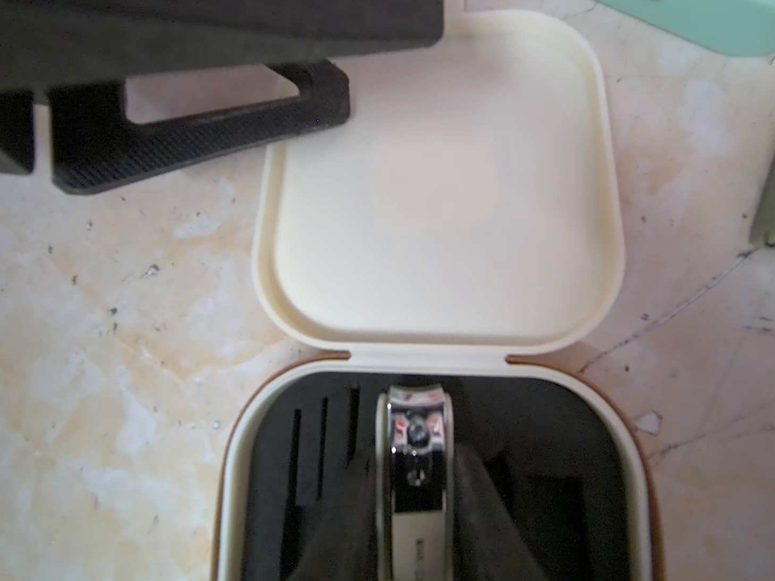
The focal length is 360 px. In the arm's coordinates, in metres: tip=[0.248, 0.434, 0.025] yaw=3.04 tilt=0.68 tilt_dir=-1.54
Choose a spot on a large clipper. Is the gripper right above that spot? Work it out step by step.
Large clipper: pixel (414, 477)
Going straight down, the gripper lands at: (408, 483)
Error right in the image ~ 0.003 m
Error up in the image ~ 0.003 m
Image right, in the arm's axes = (cos(yaw), sin(yaw)) = (cos(3.04), sin(3.04)) = (-0.995, 0.101)
Image up, in the arm's axes = (-sin(yaw), cos(yaw)) = (-0.101, -0.995)
Move = error right * image right + error up * image up = 0.003 * (-0.995, 0.101) + 0.003 * (-0.101, -0.995) = (-0.003, -0.003) m
Target = tip + move = (0.248, 0.434) + (-0.003, -0.003) = (0.245, 0.431) m
Length of the move = sqrt((-0.003)**2 + (-0.003)**2) = 0.004 m
Lined up (within 0.02 m)? 0.004 < 0.02, so yes
